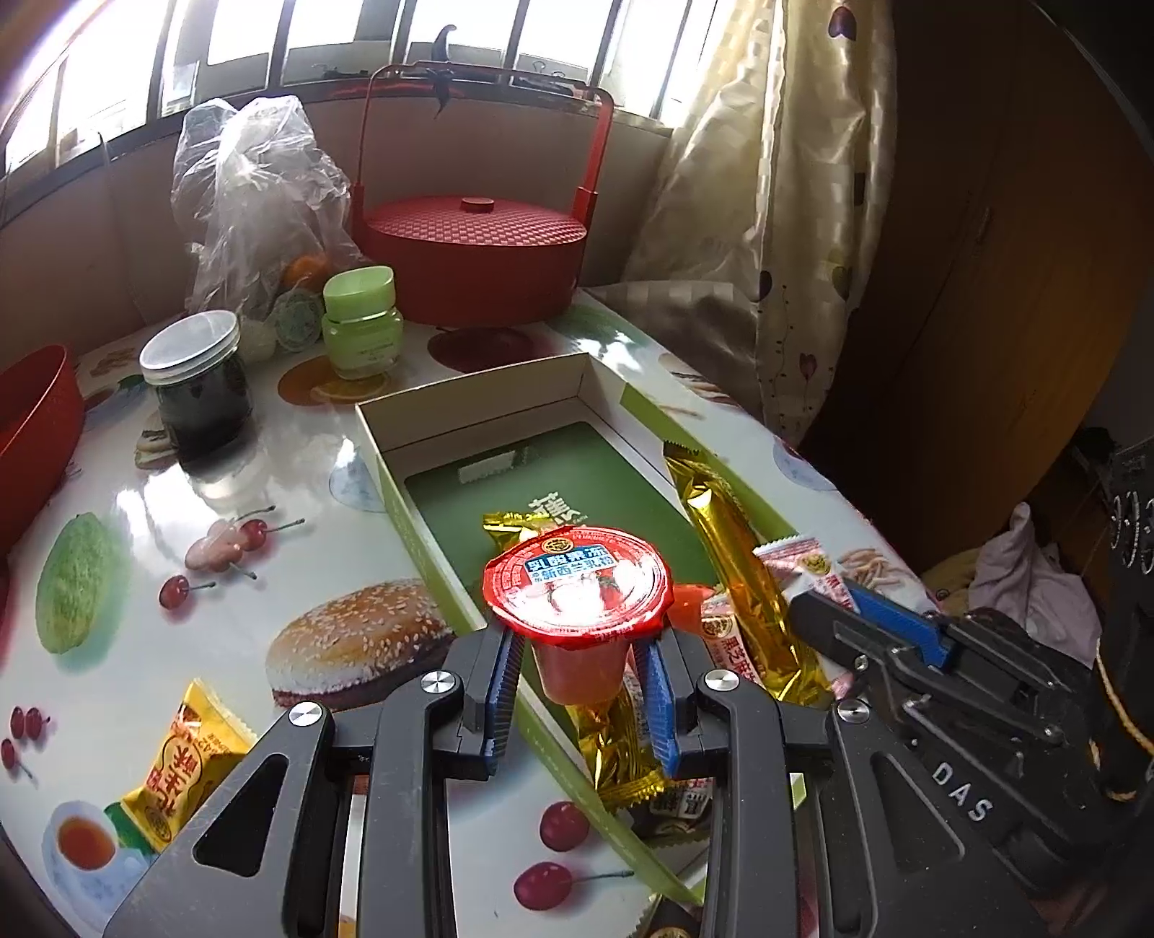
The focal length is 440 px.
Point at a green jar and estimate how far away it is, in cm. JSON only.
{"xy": [362, 327], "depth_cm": 24.5}
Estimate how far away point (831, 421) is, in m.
0.762
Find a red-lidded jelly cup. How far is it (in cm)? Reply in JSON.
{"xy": [578, 591], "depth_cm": 10.4}
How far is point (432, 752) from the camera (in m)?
0.062
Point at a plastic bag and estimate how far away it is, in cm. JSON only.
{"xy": [258, 197], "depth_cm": 20.3}
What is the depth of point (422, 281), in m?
0.307
